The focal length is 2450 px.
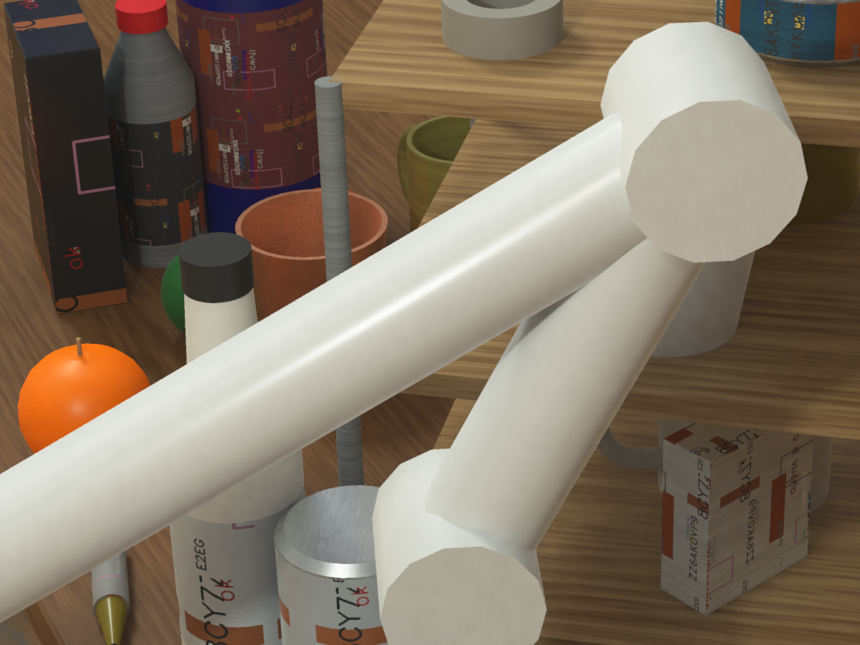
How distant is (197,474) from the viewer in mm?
869

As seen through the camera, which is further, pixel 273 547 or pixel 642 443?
pixel 642 443

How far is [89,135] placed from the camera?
1.389 m

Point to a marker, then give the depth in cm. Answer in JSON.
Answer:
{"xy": [111, 597], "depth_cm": 116.5}

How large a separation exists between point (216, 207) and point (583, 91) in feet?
1.751

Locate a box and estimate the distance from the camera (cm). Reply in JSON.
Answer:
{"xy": [732, 510], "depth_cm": 112.6}

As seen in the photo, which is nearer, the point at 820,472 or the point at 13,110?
the point at 820,472

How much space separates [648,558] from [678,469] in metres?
0.081

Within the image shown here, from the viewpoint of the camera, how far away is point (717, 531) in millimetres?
1124

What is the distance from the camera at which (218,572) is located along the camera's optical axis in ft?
3.455

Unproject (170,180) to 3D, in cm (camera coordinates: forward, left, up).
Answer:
(145.7, 15.5, 8.5)

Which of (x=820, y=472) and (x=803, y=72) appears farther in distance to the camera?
(x=820, y=472)

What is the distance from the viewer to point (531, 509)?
90.2cm

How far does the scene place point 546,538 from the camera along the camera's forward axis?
3.947ft

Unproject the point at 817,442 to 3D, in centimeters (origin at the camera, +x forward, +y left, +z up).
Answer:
(119.5, -18.9, -5.9)

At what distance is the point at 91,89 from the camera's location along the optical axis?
4.513ft

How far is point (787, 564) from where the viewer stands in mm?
1173

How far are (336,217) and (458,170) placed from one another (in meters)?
0.218

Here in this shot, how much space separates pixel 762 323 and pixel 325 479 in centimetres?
27.9
